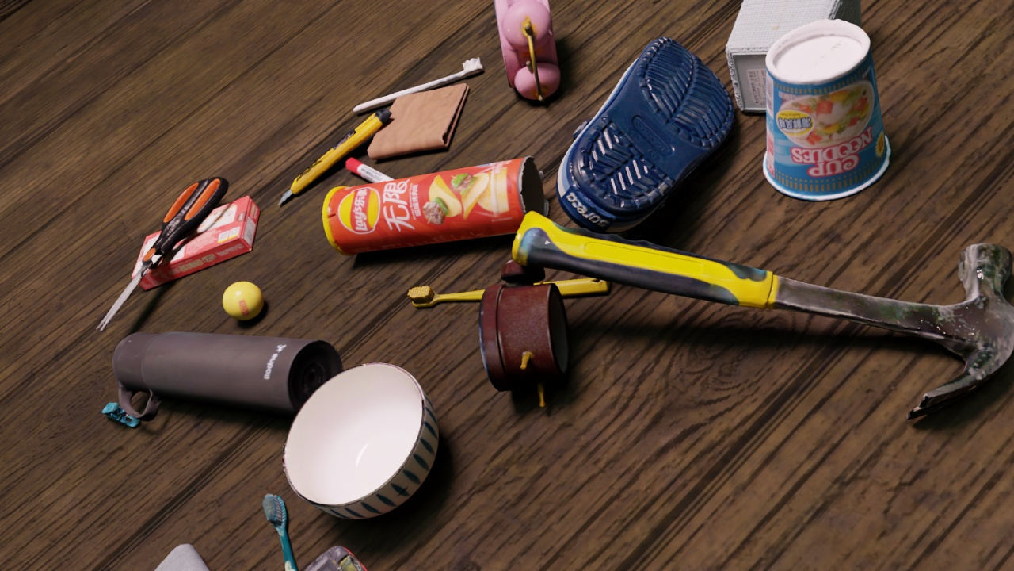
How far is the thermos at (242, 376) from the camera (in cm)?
67.5
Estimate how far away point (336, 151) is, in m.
0.865
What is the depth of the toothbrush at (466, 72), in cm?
91.3
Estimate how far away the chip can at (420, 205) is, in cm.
70.3
